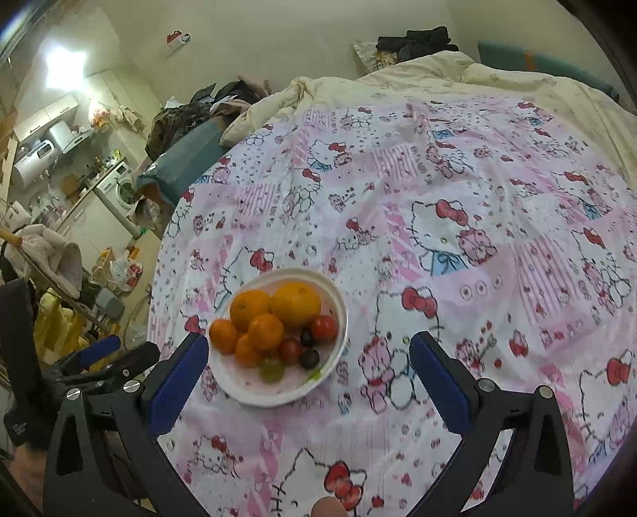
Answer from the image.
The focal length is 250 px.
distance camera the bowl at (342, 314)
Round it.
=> roughly 28 centimeters
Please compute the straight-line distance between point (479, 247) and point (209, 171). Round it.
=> roughly 60 centimeters
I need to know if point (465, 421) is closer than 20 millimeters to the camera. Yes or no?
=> no
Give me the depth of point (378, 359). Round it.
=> roughly 24 centimeters
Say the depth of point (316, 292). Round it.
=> roughly 31 centimeters
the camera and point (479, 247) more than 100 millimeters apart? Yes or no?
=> yes
